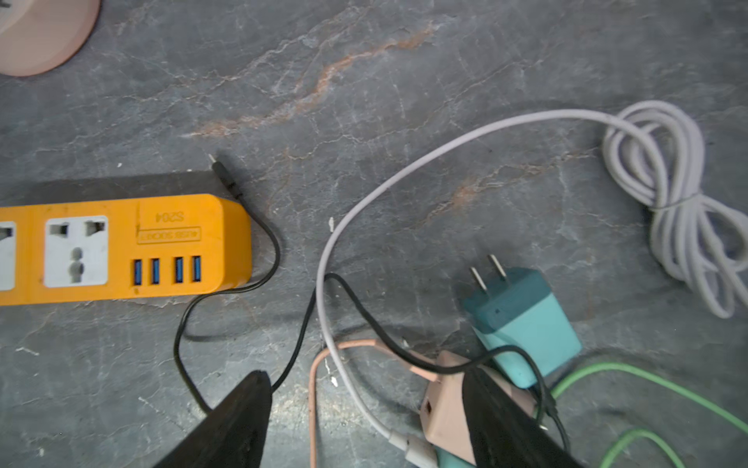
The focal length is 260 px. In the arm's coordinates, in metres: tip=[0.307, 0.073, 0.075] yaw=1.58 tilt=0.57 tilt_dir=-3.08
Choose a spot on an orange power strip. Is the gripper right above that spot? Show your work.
Orange power strip: at (122, 247)
Spot straight below the gripper: (366, 335)
Gap right in the image ≈ -0.128 m
Gap up in the image ≈ 0.047 m
Image right, in the arm's axes = (cos(yaw), sin(yaw)) = (cos(1.58), sin(1.58)) = (-0.009, 1.000)
Image up, in the arm's axes = (-sin(yaw), cos(yaw)) = (-1.000, -0.009)
Move = gap right * image right + gap up * image up = -0.128 * (-0.009, 1.000) + 0.047 * (-1.000, -0.009) = (-0.046, -0.128) m
Target = tip + move = (0.307, 0.073) + (-0.046, -0.128) = (0.261, -0.055) m
Distance to move = sqrt((-0.046)^2 + (-0.128)^2) = 0.136 m
Lined up (within 0.02 m)? 0.136 >= 0.02, so no
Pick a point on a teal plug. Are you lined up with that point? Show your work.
Teal plug: at (522, 320)
Spot straight below the gripper: (366, 335)
Gap right in the image ≈ 0.080 m
Gap up in the image ≈ 0.011 m
Image right, in the arm's axes = (cos(yaw), sin(yaw)) = (cos(1.58), sin(1.58)) = (-0.009, 1.000)
Image up, in the arm's axes = (-sin(yaw), cos(yaw)) = (-1.000, -0.009)
Move = gap right * image right + gap up * image up = 0.080 * (-0.009, 1.000) + 0.011 * (-1.000, -0.009) = (-0.012, 0.080) m
Target = tip + move = (0.307, 0.073) + (-0.012, 0.080) = (0.295, 0.153) m
Distance to move = sqrt((-0.012)^2 + 0.080^2) = 0.081 m
Lined up (within 0.02 m)? 0.081 >= 0.02, so no
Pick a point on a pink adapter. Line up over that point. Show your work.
Pink adapter: at (445, 409)
Spot straight below the gripper: (366, 335)
Gap right in the image ≈ 0.041 m
Gap up in the image ≈ -0.031 m
Image right, in the arm's axes = (cos(yaw), sin(yaw)) = (cos(1.58), sin(1.58)) = (-0.009, 1.000)
Image up, in the arm's axes = (-sin(yaw), cos(yaw)) = (-1.000, -0.009)
Move = gap right * image right + gap up * image up = 0.041 * (-0.009, 1.000) + (-0.031) * (-1.000, -0.009) = (0.031, 0.041) m
Target = tip + move = (0.307, 0.073) + (0.031, 0.041) = (0.338, 0.114) m
Distance to move = sqrt(0.031^2 + 0.041^2) = 0.051 m
Lined up before moving (within 0.02 m)? 0.051 >= 0.02, so no
